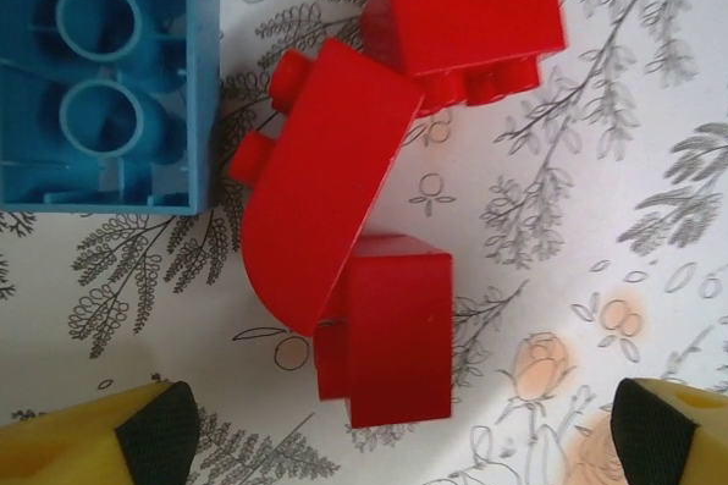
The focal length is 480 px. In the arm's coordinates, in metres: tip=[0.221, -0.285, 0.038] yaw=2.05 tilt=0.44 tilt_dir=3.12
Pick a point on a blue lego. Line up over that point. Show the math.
Blue lego: pixel (110, 17)
Spot straight below the gripper: (404, 403)
Error right in the image ≈ -0.051 m
Error up in the image ≈ 0.074 m
Image right, in the arm's axes = (cos(yaw), sin(yaw)) = (cos(2.05), sin(2.05)) = (-0.461, 0.887)
Image up, in the arm's axes = (-sin(yaw), cos(yaw)) = (-0.887, -0.461)
Move = error right × image right + error up × image up = -0.051 × (-0.461, 0.887) + 0.074 × (-0.887, -0.461) = (-0.042, -0.079) m
New position = tip + move = (0.221, -0.285) + (-0.042, -0.079) = (0.179, -0.364) m
Distance to move = √((-0.042)² + (-0.079)²) = 0.089 m
Lined up before moving (within 0.02 m)? 0.089 ≥ 0.02, so no
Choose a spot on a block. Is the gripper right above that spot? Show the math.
Block: pixel (351, 106)
Spot straight below the gripper: (404, 403)
Error right in the image ≈ -0.009 m
Error up in the image ≈ 0.056 m
Image right, in the arm's axes = (cos(yaw), sin(yaw)) = (cos(2.05), sin(2.05)) = (-0.461, 0.887)
Image up, in the arm's axes = (-sin(yaw), cos(yaw)) = (-0.887, -0.461)
Move = error right × image right + error up × image up = -0.009 × (-0.461, 0.887) + 0.056 × (-0.887, -0.461) = (-0.046, -0.034) m
New position = tip + move = (0.221, -0.285) + (-0.046, -0.034) = (0.175, -0.319) m
Distance to move = √((-0.046)² + (-0.034)²) = 0.057 m
Lined up (within 0.02 m)? 0.057 ≥ 0.02, so no
